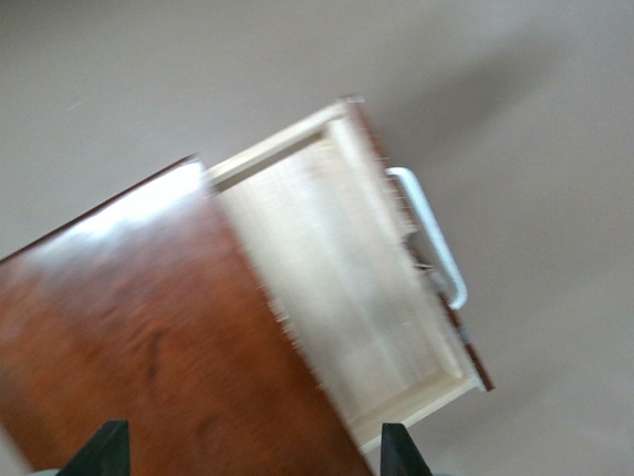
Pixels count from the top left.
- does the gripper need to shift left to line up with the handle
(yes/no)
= no
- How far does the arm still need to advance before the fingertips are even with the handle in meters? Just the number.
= 0.270
